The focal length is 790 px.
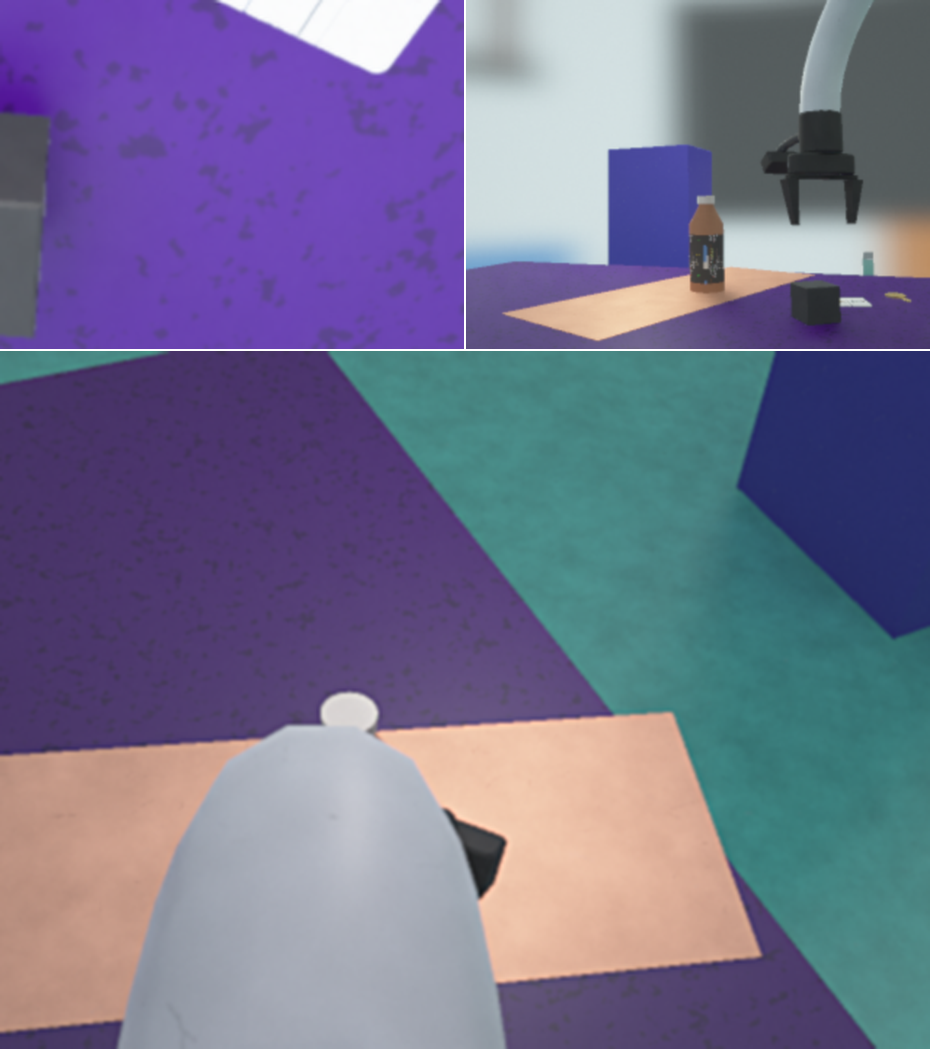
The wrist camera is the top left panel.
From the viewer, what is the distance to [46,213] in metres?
0.236

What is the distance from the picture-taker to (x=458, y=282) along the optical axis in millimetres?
275

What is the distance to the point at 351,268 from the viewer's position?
0.266 metres

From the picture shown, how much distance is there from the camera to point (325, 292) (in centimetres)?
27.0

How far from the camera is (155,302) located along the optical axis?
0.860 ft

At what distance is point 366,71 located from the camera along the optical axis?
0.227 meters

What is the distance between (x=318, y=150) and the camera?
0.783 feet

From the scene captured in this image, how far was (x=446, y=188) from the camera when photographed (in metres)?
0.253

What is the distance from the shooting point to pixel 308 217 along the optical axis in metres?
0.252
